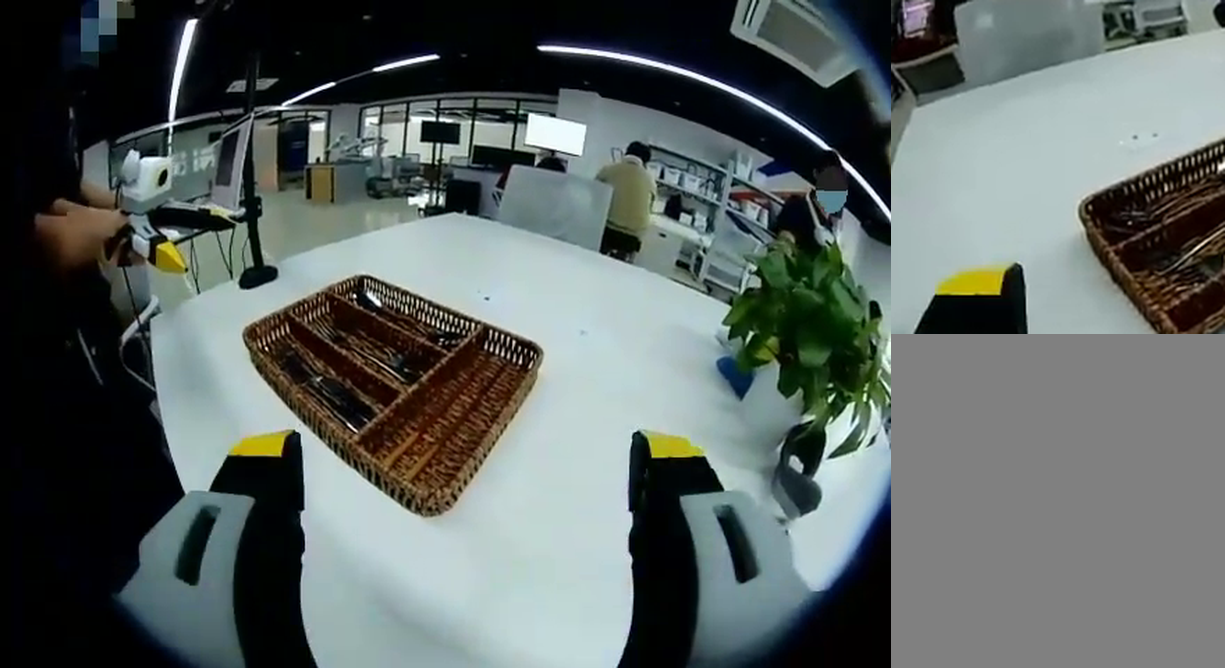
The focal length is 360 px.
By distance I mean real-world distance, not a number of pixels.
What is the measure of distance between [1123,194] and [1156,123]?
9.88 inches

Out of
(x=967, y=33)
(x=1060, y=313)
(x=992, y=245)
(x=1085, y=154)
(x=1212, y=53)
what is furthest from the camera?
(x=967, y=33)

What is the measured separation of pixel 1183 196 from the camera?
0.42 meters

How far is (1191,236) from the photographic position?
0.35m

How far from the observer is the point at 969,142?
738 millimetres

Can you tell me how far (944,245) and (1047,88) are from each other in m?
0.55

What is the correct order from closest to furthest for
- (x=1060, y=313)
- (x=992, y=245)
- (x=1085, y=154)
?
(x=1060, y=313) < (x=992, y=245) < (x=1085, y=154)

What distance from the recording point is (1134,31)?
2.62 m

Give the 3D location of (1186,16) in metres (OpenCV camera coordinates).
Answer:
(1.009, -1.249, 2.612)

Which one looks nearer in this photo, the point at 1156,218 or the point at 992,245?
the point at 1156,218

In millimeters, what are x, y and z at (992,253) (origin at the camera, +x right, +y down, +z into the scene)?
(-87, 105, 434)

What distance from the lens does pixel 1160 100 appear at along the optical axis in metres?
0.69

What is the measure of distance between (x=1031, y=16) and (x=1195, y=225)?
943 mm

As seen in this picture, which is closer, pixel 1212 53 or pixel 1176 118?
pixel 1176 118

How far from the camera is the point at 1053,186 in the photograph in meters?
0.53

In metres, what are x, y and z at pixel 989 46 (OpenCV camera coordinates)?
(-0.238, -0.358, 1.083)

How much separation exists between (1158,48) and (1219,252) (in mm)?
867

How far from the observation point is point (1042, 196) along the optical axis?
0.51m

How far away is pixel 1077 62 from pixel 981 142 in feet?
1.63

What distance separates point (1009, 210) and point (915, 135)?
1.560 ft

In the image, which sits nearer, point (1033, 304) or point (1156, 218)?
point (1033, 304)

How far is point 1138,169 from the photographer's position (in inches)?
19.94

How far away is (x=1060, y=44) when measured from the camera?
3.666ft
